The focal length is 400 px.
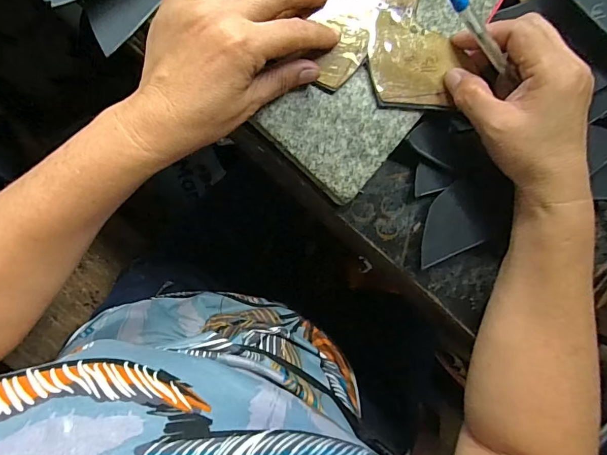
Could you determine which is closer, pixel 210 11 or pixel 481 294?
pixel 210 11

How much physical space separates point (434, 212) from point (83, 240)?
0.25 metres

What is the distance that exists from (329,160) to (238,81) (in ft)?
0.29

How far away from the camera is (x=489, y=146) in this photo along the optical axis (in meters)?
0.29

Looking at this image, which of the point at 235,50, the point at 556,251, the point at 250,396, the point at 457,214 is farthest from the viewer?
the point at 457,214

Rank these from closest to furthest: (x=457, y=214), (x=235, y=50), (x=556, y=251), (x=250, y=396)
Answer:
(x=235, y=50), (x=250, y=396), (x=556, y=251), (x=457, y=214)

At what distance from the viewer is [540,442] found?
0.981 ft

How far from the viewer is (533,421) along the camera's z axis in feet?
0.98

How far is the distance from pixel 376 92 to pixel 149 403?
246mm

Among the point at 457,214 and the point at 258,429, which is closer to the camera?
the point at 258,429

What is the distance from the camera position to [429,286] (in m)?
0.33

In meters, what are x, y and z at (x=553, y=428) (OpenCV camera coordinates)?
(0.168, 0.136, 0.297)

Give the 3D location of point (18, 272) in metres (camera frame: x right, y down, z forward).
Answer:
(-0.175, 0.027, 0.230)

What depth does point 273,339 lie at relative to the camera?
0.38m

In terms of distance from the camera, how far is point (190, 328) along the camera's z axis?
0.36 metres

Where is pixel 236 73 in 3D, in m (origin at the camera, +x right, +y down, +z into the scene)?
(-0.039, -0.088, 0.226)

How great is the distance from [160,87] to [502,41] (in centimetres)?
22.1

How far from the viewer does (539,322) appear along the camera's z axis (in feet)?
0.98

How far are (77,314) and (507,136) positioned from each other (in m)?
0.52

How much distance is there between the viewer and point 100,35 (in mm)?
239

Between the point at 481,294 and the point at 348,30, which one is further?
the point at 481,294

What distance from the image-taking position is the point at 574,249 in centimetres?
28.6

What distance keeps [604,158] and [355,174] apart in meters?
0.20
